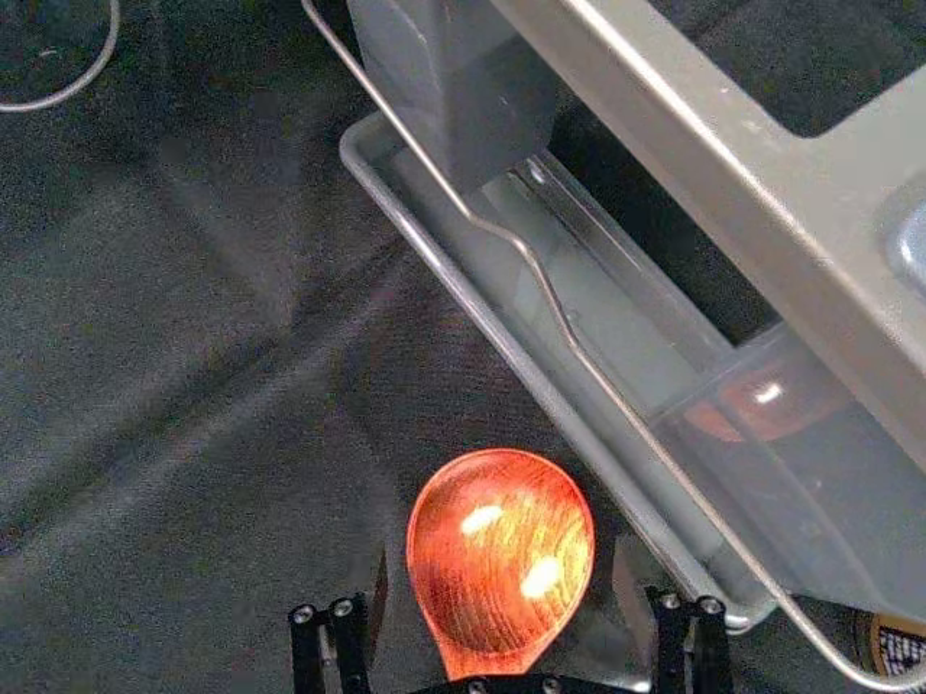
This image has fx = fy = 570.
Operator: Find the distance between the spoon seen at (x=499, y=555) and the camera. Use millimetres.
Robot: ~188 millimetres
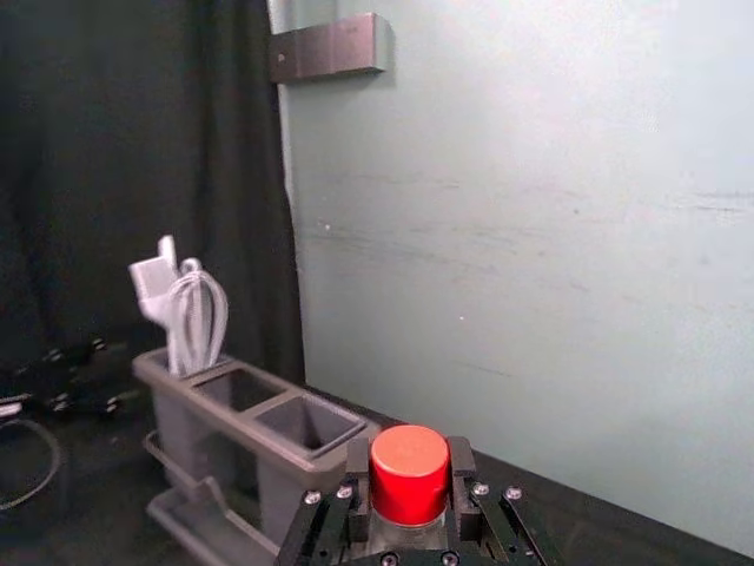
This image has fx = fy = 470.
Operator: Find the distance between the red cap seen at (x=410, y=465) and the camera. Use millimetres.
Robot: ~143 millimetres
